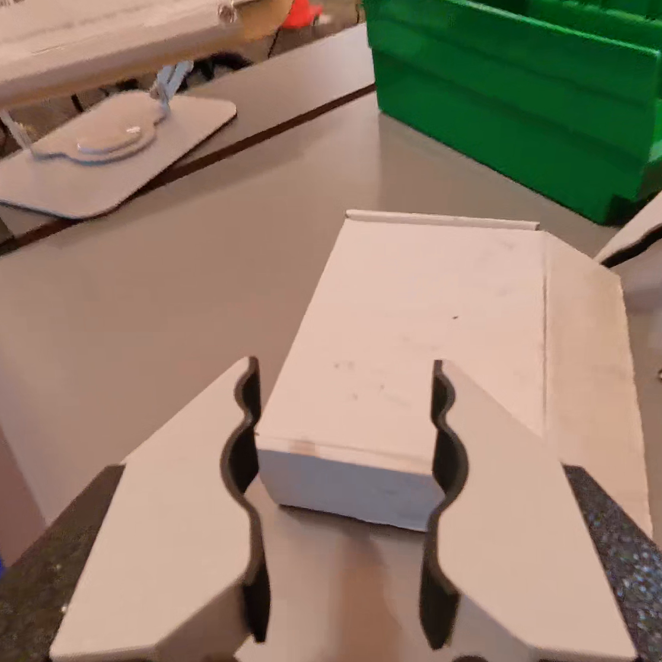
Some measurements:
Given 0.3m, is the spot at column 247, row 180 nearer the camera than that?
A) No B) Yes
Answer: A)
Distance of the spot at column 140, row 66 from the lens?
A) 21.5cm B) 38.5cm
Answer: B)
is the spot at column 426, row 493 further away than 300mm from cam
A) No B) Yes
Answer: A)
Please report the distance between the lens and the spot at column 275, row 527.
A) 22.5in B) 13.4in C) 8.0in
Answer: C)
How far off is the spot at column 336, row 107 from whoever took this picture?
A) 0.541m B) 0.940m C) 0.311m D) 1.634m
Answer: A)
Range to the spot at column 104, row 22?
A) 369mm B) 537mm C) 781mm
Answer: A)
